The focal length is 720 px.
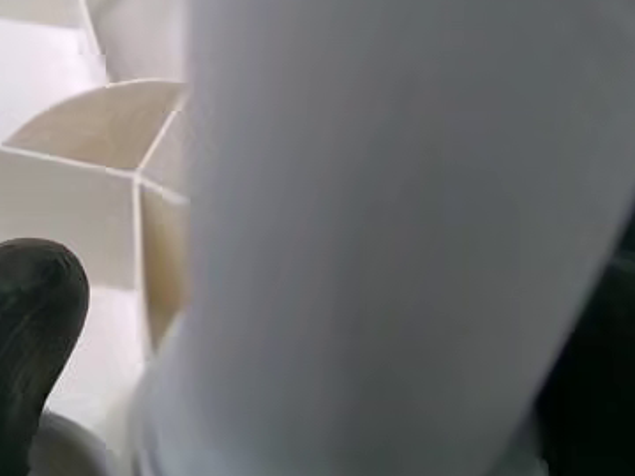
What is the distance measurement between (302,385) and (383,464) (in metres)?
0.011

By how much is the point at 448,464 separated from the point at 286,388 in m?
0.018

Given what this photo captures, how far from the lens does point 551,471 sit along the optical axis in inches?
2.90

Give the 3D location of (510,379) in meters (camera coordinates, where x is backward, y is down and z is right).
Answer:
(-0.066, 0.012, 0.017)

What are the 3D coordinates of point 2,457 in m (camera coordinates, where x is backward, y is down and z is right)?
(-0.062, 0.020, -0.028)

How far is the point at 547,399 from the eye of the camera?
0.237 feet

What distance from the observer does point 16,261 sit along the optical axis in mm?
76

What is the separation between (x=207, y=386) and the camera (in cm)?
6.9

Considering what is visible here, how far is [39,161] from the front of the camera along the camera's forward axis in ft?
0.420

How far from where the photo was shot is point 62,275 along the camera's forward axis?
0.080m

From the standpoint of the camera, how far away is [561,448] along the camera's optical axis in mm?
72

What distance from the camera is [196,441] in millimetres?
71

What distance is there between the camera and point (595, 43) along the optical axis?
0.054 metres

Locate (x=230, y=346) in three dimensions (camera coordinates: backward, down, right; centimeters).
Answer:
(-6.5, 1.0, -0.8)
